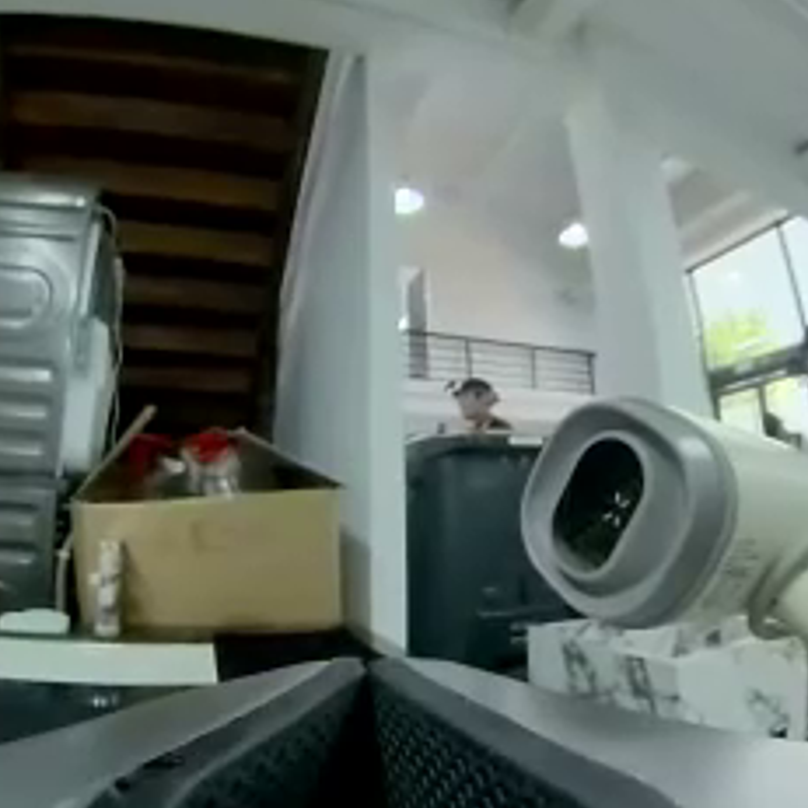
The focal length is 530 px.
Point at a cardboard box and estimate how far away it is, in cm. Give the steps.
Pixel: (250, 564)
Opposite edges: (76, 542), (338, 530)
Span in pixels = √((338 − 76)² + (542 − 530)²) = 262 px
Physical span ≈ 53.6 cm
Distance from the camera = focal length × physical span / span in pixels = 530 × 53.6 / 262 = 108.4 cm
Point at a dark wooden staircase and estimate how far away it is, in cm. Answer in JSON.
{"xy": [180, 124], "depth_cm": 192.3}
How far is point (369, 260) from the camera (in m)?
1.539
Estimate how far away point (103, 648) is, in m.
0.799
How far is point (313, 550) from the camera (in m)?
1.080
